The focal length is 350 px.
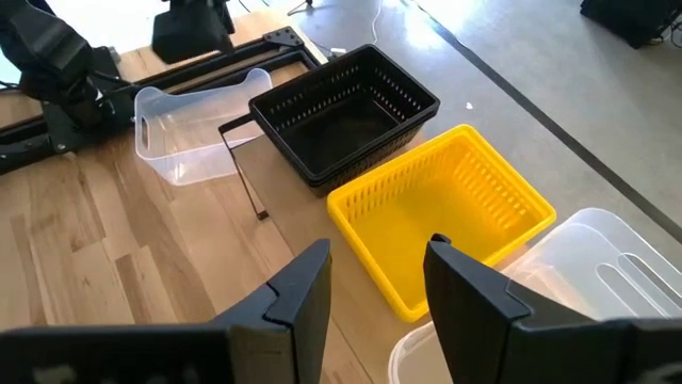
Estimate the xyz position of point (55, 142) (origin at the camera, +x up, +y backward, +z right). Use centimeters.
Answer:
(7.8, -52.0, -44.1)

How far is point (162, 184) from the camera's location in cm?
52.4

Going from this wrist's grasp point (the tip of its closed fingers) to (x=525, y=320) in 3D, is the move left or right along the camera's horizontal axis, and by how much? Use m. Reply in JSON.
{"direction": "right", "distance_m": 0.021}

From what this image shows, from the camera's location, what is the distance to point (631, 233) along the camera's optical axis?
0.781 ft

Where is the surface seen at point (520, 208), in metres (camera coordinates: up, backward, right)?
(-0.013, -0.302, 0.152)

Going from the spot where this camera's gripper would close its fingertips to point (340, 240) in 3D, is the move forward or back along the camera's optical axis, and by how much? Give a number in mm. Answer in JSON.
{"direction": "forward", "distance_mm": 226}

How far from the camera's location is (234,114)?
23.47 inches

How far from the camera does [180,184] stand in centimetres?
52.5

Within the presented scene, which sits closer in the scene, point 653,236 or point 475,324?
point 475,324

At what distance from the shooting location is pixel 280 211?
35.0 centimetres

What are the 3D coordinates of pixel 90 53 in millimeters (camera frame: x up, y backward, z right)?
(196, -480, -360)

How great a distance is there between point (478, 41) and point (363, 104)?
6.937 feet

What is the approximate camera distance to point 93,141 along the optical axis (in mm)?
537

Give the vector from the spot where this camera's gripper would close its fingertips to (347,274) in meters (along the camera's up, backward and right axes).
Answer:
(-0.055, -0.210, -0.010)

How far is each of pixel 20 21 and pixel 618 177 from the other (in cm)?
217.1

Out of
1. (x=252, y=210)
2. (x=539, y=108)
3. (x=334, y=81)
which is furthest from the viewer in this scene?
(x=539, y=108)

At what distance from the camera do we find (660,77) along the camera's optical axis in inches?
82.71

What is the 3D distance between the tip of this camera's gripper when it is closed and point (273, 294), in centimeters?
4.8

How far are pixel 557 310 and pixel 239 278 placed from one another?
44.4 centimetres

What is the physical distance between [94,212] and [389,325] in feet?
1.488

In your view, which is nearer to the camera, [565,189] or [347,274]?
[347,274]

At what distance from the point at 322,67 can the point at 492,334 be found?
1.272 ft

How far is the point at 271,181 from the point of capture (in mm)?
366

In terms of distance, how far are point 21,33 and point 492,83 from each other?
2.063m

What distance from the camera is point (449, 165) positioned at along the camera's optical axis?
1.147 ft

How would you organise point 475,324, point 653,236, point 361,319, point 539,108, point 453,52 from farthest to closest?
point 453,52 > point 539,108 > point 653,236 > point 361,319 > point 475,324

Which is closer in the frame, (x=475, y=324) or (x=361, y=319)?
(x=475, y=324)
